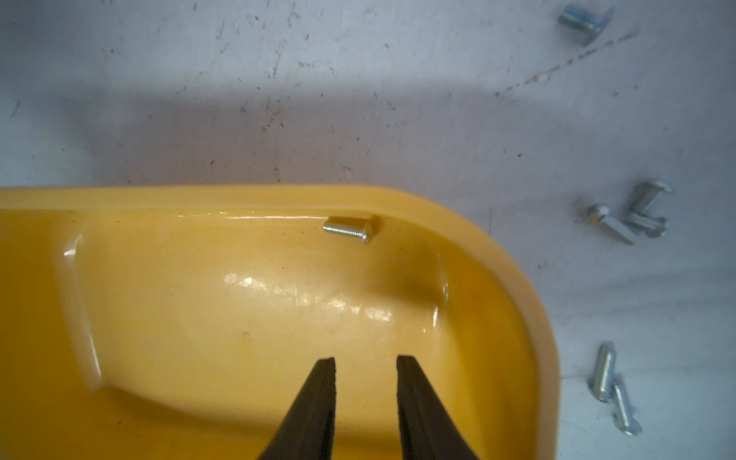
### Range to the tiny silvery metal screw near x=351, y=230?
about 12.5 centimeters

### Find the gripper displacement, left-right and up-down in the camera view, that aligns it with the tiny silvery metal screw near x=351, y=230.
0.7 centimeters left, 3.0 centimeters up

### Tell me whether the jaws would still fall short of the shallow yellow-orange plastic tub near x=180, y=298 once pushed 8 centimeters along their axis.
no

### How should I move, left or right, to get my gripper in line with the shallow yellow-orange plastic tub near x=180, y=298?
left

